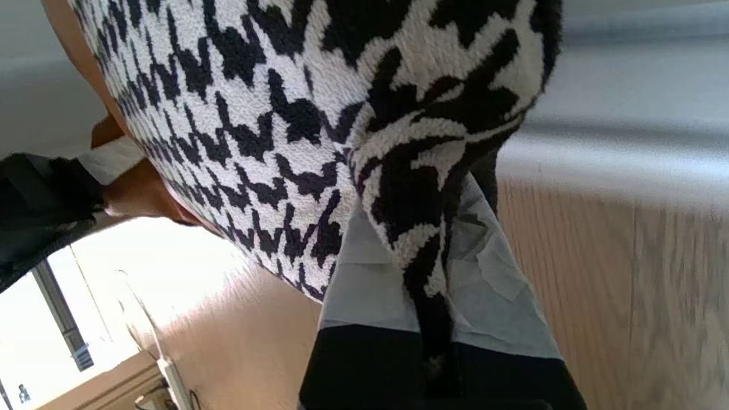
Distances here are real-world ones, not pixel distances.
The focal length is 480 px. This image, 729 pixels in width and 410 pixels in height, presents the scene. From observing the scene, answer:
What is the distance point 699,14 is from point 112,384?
55.27 inches

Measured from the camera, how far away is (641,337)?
29.3 centimetres

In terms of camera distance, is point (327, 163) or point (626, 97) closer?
point (327, 163)

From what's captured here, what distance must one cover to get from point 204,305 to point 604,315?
750 mm

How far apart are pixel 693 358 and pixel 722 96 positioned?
0.601 ft

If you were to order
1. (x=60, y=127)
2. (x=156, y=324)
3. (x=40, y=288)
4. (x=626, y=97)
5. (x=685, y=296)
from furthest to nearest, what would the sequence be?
(x=40, y=288) → (x=156, y=324) → (x=60, y=127) → (x=685, y=296) → (x=626, y=97)

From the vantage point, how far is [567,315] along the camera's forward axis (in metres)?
0.33

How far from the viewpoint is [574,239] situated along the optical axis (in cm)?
30.0

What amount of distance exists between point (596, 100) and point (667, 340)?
0.18 m

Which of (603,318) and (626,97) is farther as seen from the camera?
(603,318)

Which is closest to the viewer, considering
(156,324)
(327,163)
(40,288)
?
(327,163)

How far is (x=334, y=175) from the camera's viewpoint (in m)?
0.13

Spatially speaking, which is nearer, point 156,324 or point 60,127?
point 60,127

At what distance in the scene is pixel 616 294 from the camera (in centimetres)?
29.4

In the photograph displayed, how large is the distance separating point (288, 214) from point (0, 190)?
0.26 meters

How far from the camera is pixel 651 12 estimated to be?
0.537 feet

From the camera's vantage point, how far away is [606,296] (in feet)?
0.98

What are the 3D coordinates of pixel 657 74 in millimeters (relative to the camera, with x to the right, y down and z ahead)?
(108, -48, 171)

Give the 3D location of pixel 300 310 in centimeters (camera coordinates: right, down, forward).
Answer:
(-8.3, 13.6, 62.2)

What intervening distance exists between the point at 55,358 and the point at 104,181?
2.08 m

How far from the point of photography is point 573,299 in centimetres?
31.7

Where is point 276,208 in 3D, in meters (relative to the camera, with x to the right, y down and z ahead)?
(-0.031, 0.001, 0.166)

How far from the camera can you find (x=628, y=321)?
295 mm
